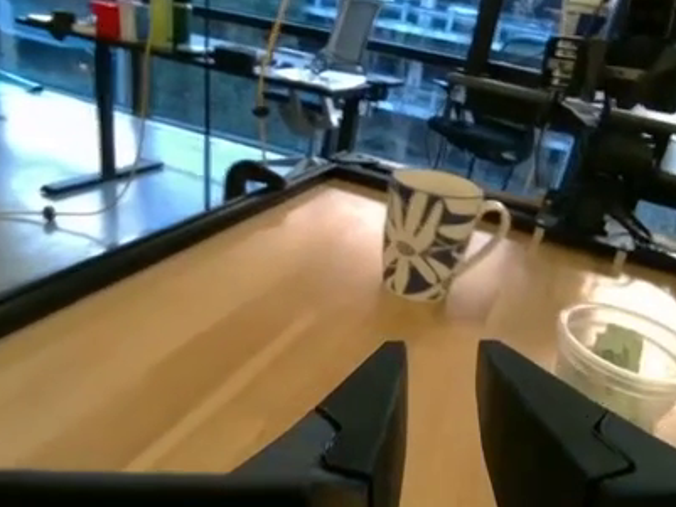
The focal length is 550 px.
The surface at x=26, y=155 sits 310.4 centimeters from the camera.
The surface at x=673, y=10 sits 50.1 centimeters from the camera.
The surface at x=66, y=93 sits 409.2 centimeters from the camera.
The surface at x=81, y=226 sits 244.2 centimeters from the camera.
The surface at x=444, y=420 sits 36.8 centimeters from the camera.
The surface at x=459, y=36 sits 308.4 centimeters from the camera.
